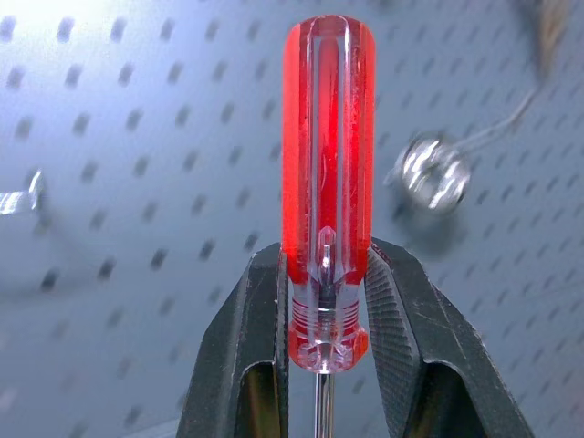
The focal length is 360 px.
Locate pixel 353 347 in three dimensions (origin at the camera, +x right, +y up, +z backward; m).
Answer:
(0.018, -0.036, -0.102)

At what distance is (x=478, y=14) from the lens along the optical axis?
264 millimetres

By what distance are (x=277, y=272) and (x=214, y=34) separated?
18.3cm

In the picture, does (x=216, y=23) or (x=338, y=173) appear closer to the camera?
(x=338, y=173)

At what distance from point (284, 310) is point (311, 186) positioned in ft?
0.111

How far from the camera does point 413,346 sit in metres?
0.062

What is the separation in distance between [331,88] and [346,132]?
0.011 metres

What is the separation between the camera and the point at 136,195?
0.198 meters

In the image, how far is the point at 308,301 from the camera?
3.77 inches

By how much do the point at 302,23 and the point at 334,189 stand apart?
0.042 metres

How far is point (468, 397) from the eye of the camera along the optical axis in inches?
2.14

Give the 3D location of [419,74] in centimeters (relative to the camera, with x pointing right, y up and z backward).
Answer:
(8.6, 9.9, -24.0)

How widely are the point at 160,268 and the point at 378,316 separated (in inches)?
5.84

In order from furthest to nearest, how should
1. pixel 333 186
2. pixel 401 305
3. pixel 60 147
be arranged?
pixel 60 147 > pixel 333 186 > pixel 401 305

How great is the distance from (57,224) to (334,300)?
0.533ft

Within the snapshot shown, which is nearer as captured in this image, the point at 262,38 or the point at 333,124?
the point at 333,124

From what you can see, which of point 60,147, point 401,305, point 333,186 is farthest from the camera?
point 60,147

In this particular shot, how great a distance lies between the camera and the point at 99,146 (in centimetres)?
19.4

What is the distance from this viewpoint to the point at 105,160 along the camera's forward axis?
0.195 meters

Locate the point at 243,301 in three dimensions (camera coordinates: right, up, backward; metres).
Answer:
(-0.010, -0.016, -0.072)

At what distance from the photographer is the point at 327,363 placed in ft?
0.332

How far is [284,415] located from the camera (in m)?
0.064
